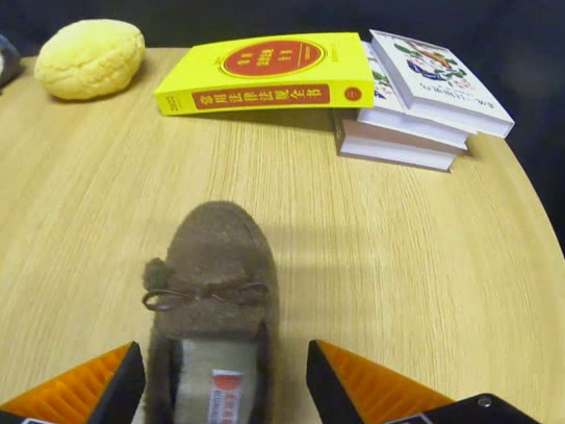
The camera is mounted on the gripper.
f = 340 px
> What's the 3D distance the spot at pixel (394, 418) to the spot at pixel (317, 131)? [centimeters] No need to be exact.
Approximately 38 centimeters
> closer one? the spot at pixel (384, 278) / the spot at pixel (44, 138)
The spot at pixel (384, 278)
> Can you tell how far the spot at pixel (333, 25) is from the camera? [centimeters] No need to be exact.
Approximately 53 centimeters
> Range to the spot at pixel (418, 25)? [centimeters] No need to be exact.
Approximately 50 centimeters
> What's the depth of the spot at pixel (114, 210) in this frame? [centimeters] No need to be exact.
Approximately 31 centimeters
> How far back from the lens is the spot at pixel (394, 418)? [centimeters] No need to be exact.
Approximately 8 centimeters
